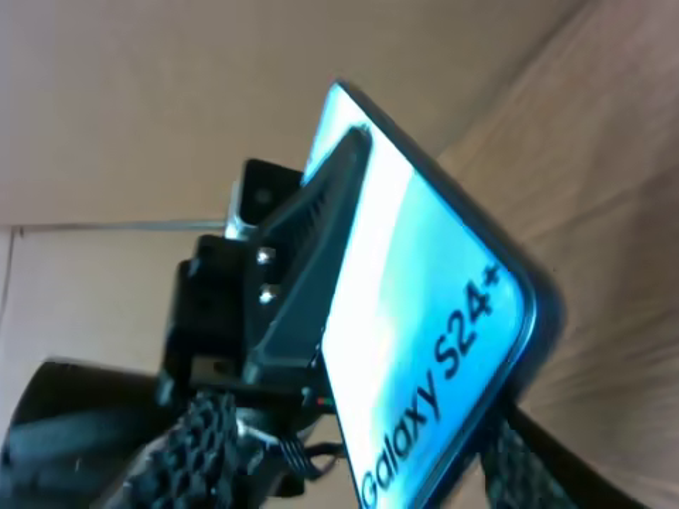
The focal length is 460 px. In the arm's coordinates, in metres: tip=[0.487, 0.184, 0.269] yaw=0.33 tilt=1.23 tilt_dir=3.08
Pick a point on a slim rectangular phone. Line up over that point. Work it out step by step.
Slim rectangular phone: at (413, 296)
Where the gripper would land: (413, 413)
Gap right in the image ≈ -0.009 m
Gap up in the image ≈ 0.024 m
Image right, in the arm's axes = (cos(yaw), sin(yaw)) = (cos(0.33), sin(0.33)) = (0.946, 0.324)
Image up, in the arm's axes = (-sin(yaw), cos(yaw)) = (-0.324, 0.946)
Move = gap right * image right + gap up * image up = -0.009 * (0.946, 0.324) + 0.024 * (-0.324, 0.946) = (-0.016, 0.020) m
New position = tip + move = (0.487, 0.184) + (-0.016, 0.020) = (0.471, 0.204) m
Length of the move = sqrt((-0.016)^2 + 0.020^2) = 0.026 m
Lined up already (within 0.02 m)? 0.026 >= 0.02, so no
